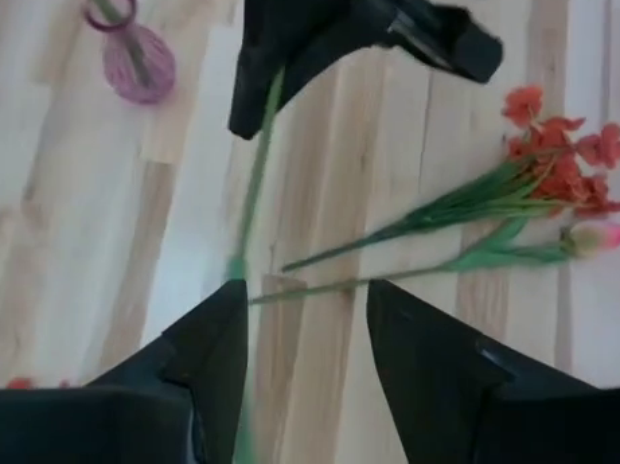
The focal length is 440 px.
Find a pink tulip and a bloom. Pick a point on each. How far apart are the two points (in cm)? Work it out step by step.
Pink tulip: pixel (593, 237), depth ≈ 36.5 cm
Bloom: pixel (522, 109), depth ≈ 41.7 cm
Gap across the image ≈ 12.6 cm
Depth gap = 41.7 − 36.5 = 5.2 cm
Straight-line distance = √(gap across the image² + depth gap²) = √(12.6² + 5.2²) = 13.6 cm
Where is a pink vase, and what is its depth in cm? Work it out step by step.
Position in the image: (139, 62)
Edges: (104, 63), (152, 30)
Size in pixels = √((152 − 104)² + (63 − 30)²) = 58 px
Physical size ≈ 4.7 cm
Depth = focal length × physical size / size in pixels = 440 × 4.7 / 58 = 35.7 cm
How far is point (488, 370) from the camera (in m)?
0.062
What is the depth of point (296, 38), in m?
0.183
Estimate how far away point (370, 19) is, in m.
0.176
